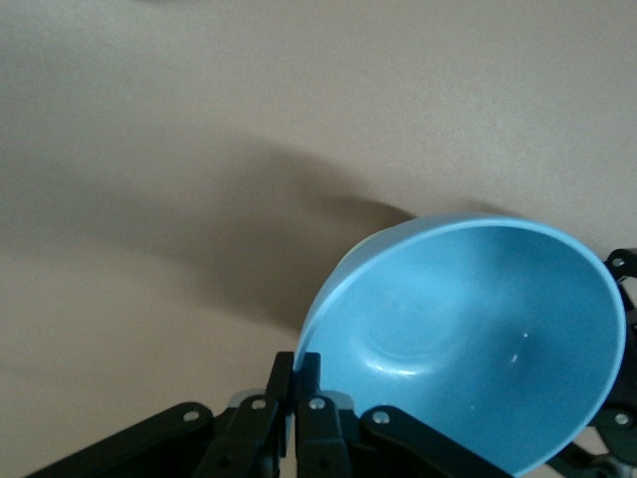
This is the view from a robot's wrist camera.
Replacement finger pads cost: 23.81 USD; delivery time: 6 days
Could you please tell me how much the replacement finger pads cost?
23.81 USD
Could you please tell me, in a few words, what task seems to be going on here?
Gripping or handling a bowl
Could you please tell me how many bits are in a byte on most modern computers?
Eight bits
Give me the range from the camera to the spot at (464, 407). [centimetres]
about 19 centimetres
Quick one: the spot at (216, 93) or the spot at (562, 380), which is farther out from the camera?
the spot at (216, 93)
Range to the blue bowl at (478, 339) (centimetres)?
about 19 centimetres
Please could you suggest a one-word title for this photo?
Grasp
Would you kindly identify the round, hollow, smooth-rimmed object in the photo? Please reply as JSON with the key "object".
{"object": "bowl"}
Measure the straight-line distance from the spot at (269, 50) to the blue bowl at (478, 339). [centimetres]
about 21 centimetres
